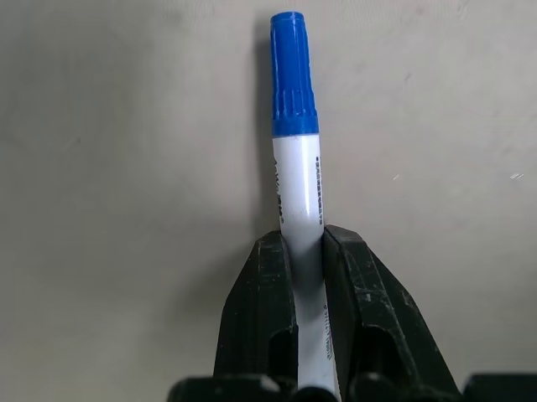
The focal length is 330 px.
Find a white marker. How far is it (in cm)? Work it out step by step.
Position in the image: (295, 126)
Edges: (278, 204), (321, 201)
Size in pixels = sqrt((321 - 278)^2 + (204 - 201)^2) = 43 px
Physical size ≈ 1.2 cm
Depth = focal length * physical size / size in pixels = 330 * 1.2 / 43 = 9.2 cm
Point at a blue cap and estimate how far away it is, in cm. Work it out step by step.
Position in the image: (294, 104)
Edges: (272, 74), (310, 73)
Size in pixels = sqrt((310 - 272)^2 + (74 - 73)^2) = 38 px
Physical size ≈ 1.1 cm
Depth = focal length * physical size / size in pixels = 330 * 1.1 / 38 = 9.6 cm
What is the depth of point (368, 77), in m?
0.105
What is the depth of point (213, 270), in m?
0.118
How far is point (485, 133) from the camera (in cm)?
11.0
